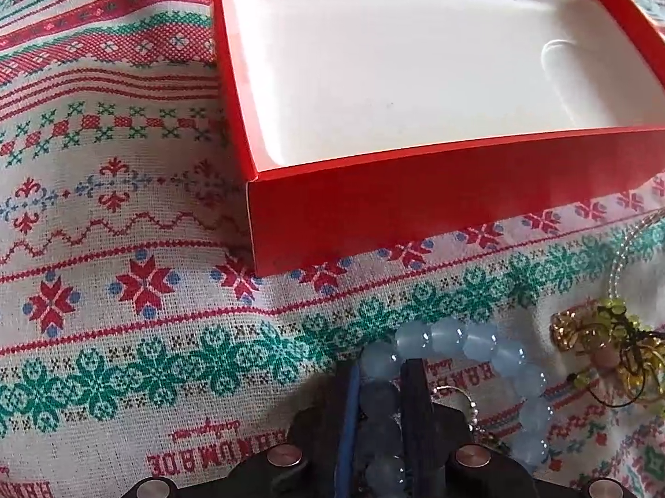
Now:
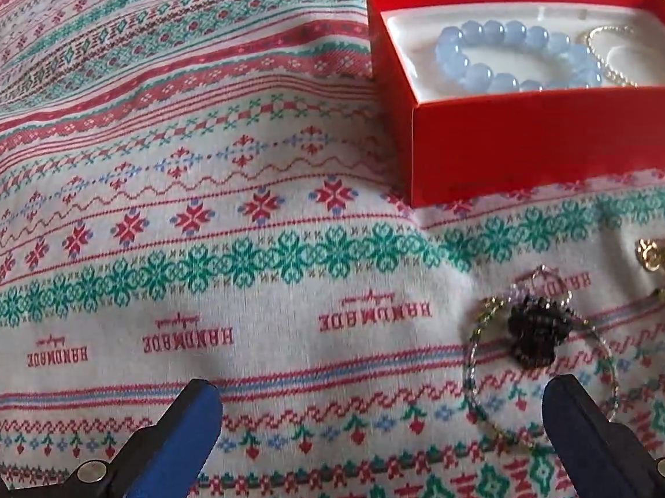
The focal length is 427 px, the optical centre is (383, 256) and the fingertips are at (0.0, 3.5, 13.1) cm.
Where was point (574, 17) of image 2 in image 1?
out of view
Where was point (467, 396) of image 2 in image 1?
out of view
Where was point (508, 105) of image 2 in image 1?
[387, 164]
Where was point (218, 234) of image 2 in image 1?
[4, 352]
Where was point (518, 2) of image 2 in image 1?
out of view
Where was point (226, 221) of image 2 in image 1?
[11, 330]
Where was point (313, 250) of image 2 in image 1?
[124, 373]
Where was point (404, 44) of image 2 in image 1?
[258, 28]
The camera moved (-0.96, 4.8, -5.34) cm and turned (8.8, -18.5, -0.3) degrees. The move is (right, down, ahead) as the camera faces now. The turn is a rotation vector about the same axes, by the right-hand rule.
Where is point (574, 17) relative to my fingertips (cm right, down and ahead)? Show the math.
Same point in image 1: out of view, so can't triangulate
Estimated depth ≈ 19.2 cm
Right of the camera ≈ 10.6 cm
Down from the camera ≈ -13.3 cm
From the fingertips = (right, down, depth) - fingertips = (10.6, -13.3, 19.2) - (0.0, 3.5, 13.1) = (10.6, -16.8, 6.1) cm
Between the fingers? no
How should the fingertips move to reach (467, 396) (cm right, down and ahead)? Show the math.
Same point in image 1: out of view, so can't triangulate
Estimated depth ≈ 14.0 cm
Right of the camera ≈ 2.9 cm
Down from the camera ≈ 4.9 cm
From the fingertips = (right, down, depth) - fingertips = (2.9, 4.9, 14.0) - (0.0, 3.5, 13.1) = (2.9, 1.4, 0.9) cm
Between the fingers? maybe
